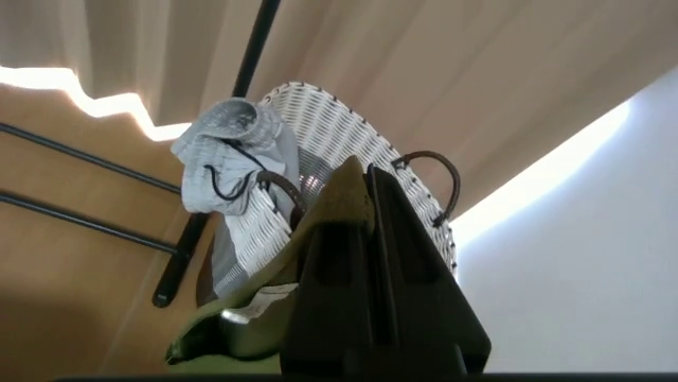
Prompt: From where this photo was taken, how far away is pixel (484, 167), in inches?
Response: 40.2in

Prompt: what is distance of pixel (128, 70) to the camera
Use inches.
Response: 32.9in

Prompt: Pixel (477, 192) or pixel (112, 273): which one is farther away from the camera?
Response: Pixel (477, 192)

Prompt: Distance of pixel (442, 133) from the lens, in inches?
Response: 39.7in

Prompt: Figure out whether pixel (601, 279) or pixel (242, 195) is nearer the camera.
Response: Pixel (242, 195)

